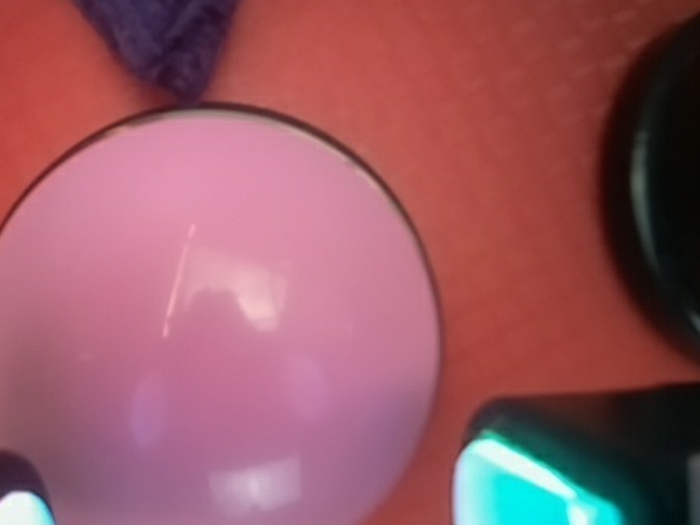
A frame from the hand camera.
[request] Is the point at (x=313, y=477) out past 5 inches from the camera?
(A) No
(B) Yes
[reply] (A)
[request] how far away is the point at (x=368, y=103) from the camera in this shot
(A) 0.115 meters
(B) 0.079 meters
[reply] (A)
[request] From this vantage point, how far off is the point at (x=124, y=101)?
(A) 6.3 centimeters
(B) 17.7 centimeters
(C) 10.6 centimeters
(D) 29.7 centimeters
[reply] (C)
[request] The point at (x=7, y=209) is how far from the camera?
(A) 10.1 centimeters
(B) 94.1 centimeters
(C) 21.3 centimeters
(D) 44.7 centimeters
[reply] (A)
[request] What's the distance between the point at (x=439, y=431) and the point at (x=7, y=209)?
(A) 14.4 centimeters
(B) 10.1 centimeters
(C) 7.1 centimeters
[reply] (B)
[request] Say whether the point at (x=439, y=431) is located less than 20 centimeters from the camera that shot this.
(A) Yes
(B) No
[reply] (A)
